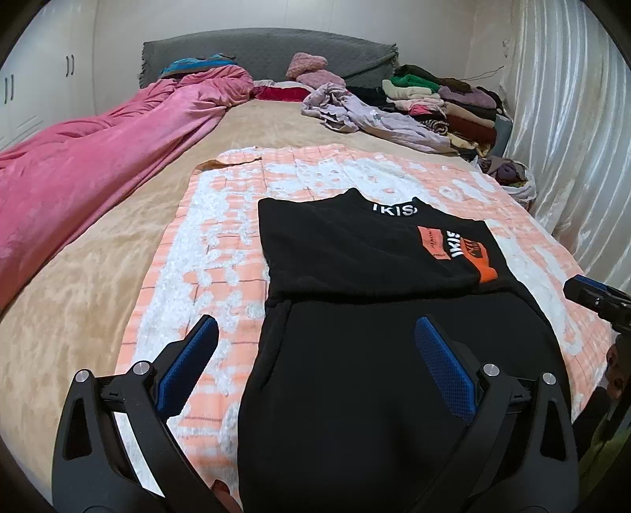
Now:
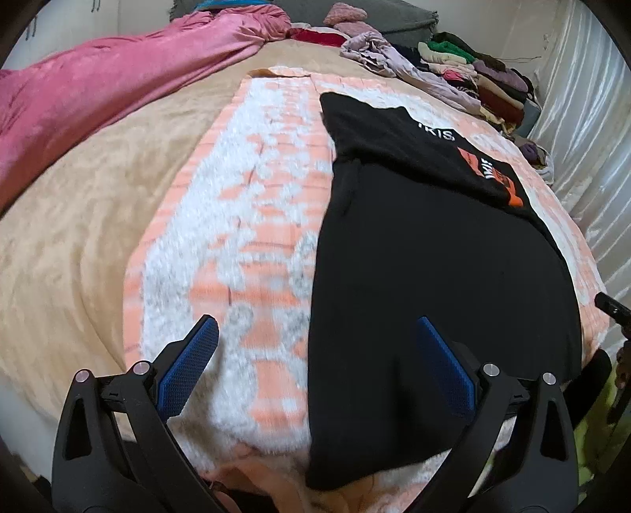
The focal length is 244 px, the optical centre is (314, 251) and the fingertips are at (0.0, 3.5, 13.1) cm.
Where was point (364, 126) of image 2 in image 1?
[298, 247]
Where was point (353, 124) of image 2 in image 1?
[288, 245]
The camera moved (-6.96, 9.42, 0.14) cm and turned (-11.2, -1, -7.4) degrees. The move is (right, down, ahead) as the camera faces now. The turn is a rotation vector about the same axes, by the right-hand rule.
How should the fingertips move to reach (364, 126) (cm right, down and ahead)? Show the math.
Match in image 1: (298, 247)
Lens distortion: too large to triangulate
Depth by eye ~ 26.8 cm
Right of the camera ~ 6.1 cm
Down from the camera ~ -15.4 cm
From the fingertips = (right, down, depth) - fingertips = (6.1, -15.4, 26.8) - (0.0, 3.5, 13.1) = (6.1, -18.9, 13.7) cm
Between the fingers? no
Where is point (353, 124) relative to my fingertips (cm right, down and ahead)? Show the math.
Match in image 1: (288, 245)
Lens distortion: too large to triangulate
Depth by eye ~ 26.9 cm
Right of the camera ~ 4.7 cm
Down from the camera ~ -15.7 cm
From the fingertips = (right, down, depth) - fingertips = (4.7, -15.7, 26.9) - (0.0, 3.5, 13.1) = (4.7, -19.2, 13.8) cm
Between the fingers? no
